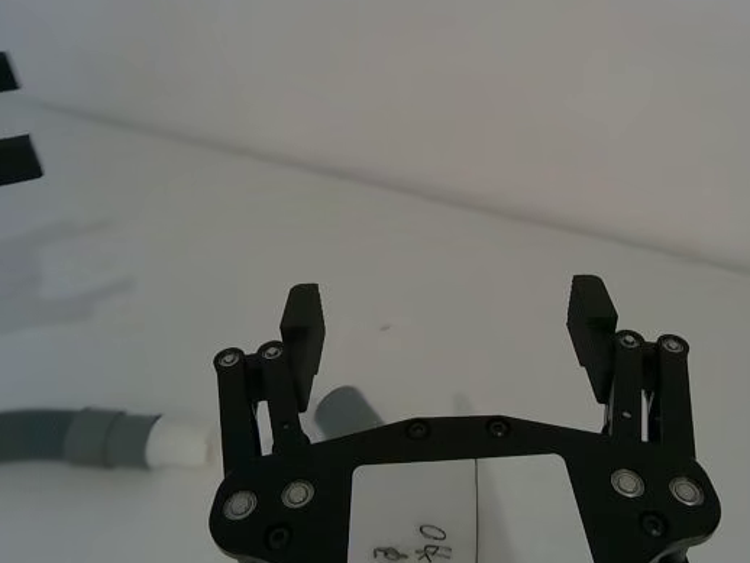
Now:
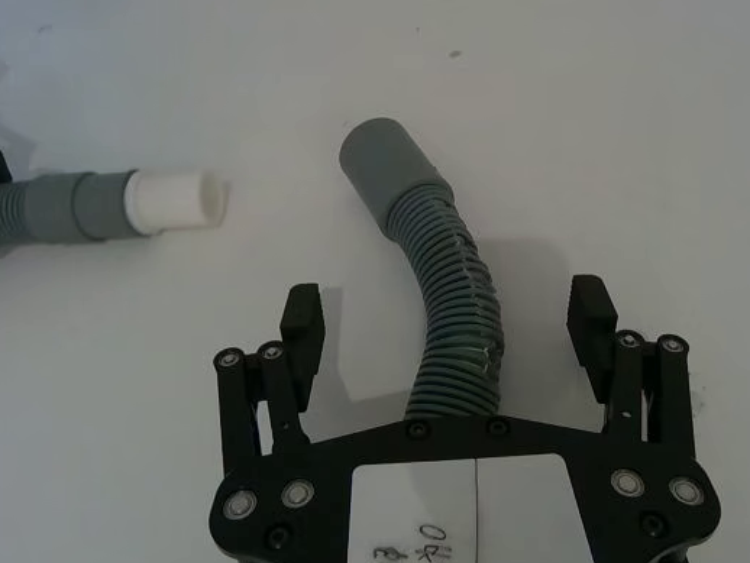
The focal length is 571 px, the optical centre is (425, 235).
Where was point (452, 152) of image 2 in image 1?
[391, 413]
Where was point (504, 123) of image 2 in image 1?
[426, 392]
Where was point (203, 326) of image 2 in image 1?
[200, 555]
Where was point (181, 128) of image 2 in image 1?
[175, 378]
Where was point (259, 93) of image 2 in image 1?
hidden
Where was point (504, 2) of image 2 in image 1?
[423, 296]
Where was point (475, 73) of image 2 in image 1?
[405, 350]
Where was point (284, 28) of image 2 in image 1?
[258, 299]
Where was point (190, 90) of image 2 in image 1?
[181, 346]
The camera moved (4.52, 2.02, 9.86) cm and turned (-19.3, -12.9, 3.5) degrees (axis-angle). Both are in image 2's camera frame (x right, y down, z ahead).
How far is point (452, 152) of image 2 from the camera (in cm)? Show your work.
In image 1: (391, 413)
Lens distortion: small
Corrected for the turn = (391, 413) rotated by (19.3, 12.9, -3.5) degrees = (525, 213)
Disparity in x = 525 - 452 = 73 px
Pixels from centre = 525 - 425 = 100 px
Depth = (focal length * move right - pixels from centre * move ahead) / disparity = (571 * 4.52 - 100 * 9.86) / 73 = (2580.92 - 986) / 73 = 1594.92 / 73 = 21.8 cm
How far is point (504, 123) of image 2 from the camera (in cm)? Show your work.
In image 1: (426, 392)
Lens distortion: small
Corrected for the turn = (426, 392) rotated by (19.3, 12.9, -3.5) degrees = (559, 192)
Disparity in y = 192 - 123 = 69 px
Pixels from centre = 192 - 235 = -43 px
Depth = (focal length * move down - pixels from centre * move ahead) / disparity = (571 * 2.02 - (-43) * 9.86) / 69 = (1153.42 - (-423.98)) / 69 = 1577.4 / 69 = 22.9 cm
